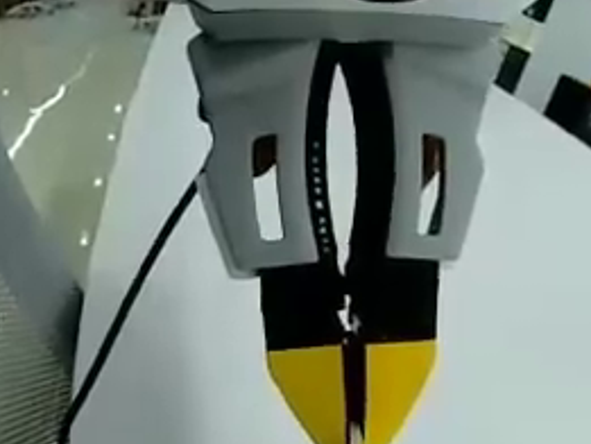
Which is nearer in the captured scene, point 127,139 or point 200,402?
point 200,402

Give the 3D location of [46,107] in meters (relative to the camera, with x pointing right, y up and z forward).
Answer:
(-1.506, 0.714, 2.564)

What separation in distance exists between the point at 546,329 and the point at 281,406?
0.860 ft

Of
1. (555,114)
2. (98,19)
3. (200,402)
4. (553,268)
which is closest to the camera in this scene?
(200,402)

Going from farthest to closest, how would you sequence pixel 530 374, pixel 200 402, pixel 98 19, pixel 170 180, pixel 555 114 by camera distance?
1. pixel 98 19
2. pixel 555 114
3. pixel 170 180
4. pixel 530 374
5. pixel 200 402

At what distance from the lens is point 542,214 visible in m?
0.617

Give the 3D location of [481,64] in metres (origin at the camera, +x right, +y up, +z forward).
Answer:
(0.050, 0.045, 0.123)

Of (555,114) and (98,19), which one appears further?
(98,19)

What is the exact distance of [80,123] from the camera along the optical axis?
2.481m

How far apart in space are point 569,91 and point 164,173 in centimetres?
255.5

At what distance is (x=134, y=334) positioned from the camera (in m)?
0.270

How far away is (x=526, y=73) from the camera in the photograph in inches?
108.14

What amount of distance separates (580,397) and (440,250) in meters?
0.281

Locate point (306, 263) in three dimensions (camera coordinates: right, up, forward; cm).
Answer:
(0.3, -1.2, 13.3)

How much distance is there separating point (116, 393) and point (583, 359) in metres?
0.369

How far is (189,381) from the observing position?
0.824ft

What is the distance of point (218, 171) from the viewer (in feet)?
0.429

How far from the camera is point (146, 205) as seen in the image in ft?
1.279

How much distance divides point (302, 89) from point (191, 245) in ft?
0.823

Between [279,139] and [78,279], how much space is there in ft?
0.779

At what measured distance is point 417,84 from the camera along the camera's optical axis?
0.125m

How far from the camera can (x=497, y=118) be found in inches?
42.43

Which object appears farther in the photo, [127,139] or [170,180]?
[127,139]
